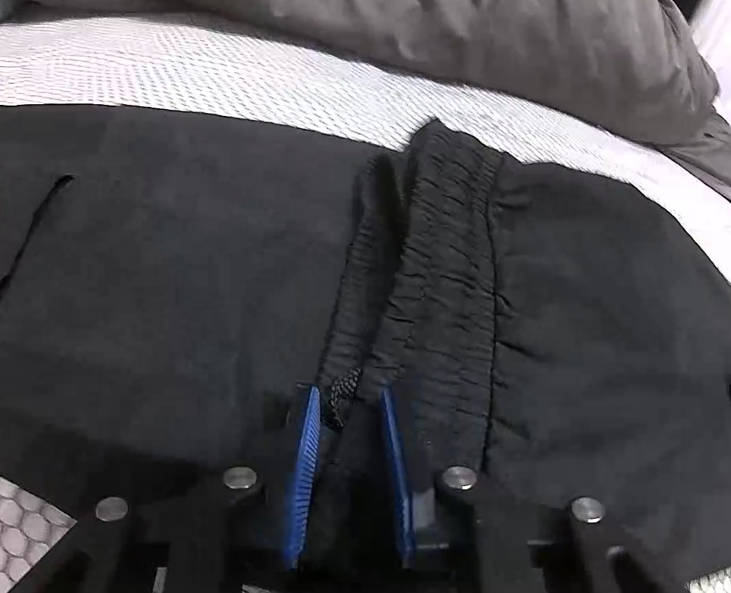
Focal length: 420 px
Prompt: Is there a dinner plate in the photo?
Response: No, there is no dinner plate in the photo.

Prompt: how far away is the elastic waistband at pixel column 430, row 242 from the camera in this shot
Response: 16.7 centimeters

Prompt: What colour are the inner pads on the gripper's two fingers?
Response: Bright blue

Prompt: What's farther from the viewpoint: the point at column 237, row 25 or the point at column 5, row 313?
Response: the point at column 237, row 25

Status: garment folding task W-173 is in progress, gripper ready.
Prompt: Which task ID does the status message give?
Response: The task ID is W-173.

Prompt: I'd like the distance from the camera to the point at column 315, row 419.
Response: 11.3 centimeters

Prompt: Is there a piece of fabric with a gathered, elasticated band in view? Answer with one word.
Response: Yes

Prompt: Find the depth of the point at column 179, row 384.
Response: 13.1 centimeters

